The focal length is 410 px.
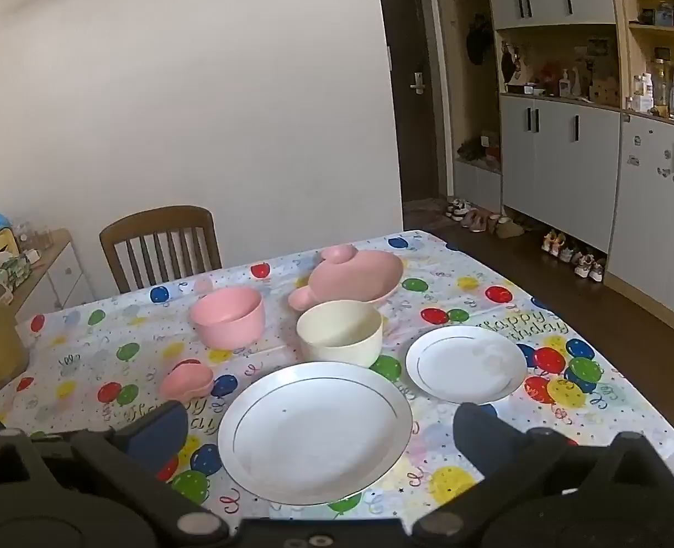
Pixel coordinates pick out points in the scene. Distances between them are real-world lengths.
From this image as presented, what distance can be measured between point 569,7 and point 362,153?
1560 mm

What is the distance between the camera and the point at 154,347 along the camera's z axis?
619 millimetres

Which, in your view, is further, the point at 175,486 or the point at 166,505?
the point at 175,486

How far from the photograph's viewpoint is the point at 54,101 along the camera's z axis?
1100mm

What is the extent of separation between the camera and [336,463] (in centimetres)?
39.0

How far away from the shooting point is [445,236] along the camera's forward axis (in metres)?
2.824

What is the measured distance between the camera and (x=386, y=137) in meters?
1.550

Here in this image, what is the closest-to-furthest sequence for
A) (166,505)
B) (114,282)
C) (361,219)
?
1. (166,505)
2. (114,282)
3. (361,219)

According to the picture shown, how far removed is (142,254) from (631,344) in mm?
2137

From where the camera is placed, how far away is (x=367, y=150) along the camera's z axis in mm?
1551

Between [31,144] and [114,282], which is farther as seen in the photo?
[114,282]

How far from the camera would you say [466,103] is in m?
3.085

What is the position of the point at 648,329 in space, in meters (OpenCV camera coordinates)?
(1.567, 0.238, 1.618)

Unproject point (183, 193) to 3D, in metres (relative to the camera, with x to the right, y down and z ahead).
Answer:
(-0.550, -0.298, 1.394)

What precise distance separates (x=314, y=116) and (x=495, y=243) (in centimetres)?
171.2

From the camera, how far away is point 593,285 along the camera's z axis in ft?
6.703

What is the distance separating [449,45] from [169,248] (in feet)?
8.998

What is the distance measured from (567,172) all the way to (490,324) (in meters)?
2.042

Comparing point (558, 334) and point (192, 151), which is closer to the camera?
point (558, 334)

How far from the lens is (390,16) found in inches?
111.75

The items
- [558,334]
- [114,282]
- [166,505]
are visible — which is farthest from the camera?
[114,282]

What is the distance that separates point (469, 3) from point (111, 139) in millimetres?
2950

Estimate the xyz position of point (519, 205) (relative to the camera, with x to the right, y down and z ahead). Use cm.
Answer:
(126.1, -48.9, 264.1)
